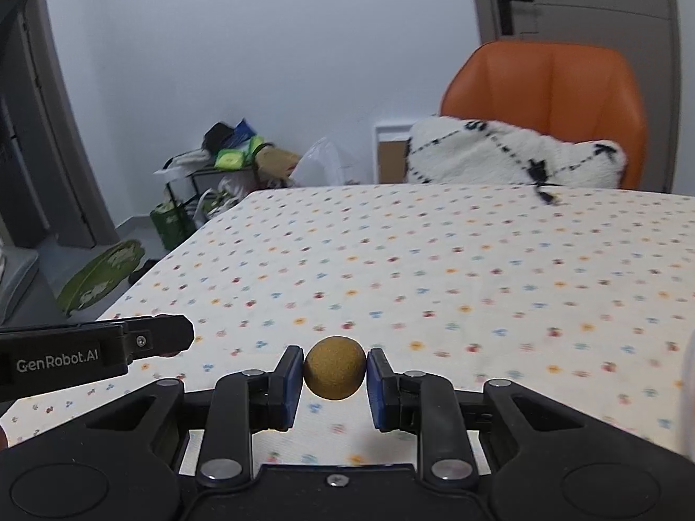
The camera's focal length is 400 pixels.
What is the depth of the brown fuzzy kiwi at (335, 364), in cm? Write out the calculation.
True size ≈ 2.2 cm
Opposite edges: (335, 336), (335, 400)
Apparent size = 400 - 336 = 64 px
Distance = focal length × true size / apparent size = 400 × 2.2 / 64 = 13.8 cm
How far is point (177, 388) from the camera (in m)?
0.087
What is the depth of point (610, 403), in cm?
16.8
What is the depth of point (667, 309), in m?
0.207
